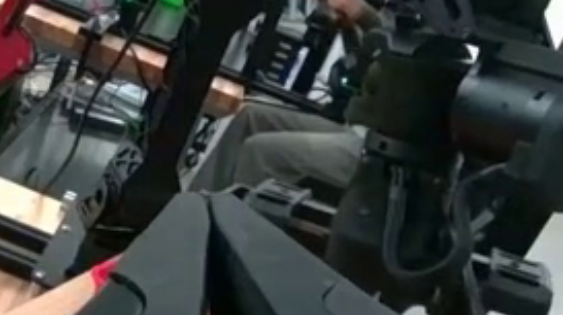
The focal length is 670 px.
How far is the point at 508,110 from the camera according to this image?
1.231 feet

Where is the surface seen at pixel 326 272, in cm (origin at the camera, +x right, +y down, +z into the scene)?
(0.5, 1.3, 7.9)

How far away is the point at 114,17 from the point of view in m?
1.782

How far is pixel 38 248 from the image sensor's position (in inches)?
29.03

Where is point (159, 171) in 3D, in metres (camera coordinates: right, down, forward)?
(-0.124, 0.015, 0.667)

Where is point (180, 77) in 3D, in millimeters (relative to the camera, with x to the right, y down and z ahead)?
(-95, -75, 616)

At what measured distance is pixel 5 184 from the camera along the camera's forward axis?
0.841 m

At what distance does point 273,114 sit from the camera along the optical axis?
169.7 cm

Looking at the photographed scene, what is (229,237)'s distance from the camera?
0.286ft

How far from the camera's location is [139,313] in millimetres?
65

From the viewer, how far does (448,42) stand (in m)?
0.400

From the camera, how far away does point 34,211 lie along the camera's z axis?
80.8 centimetres
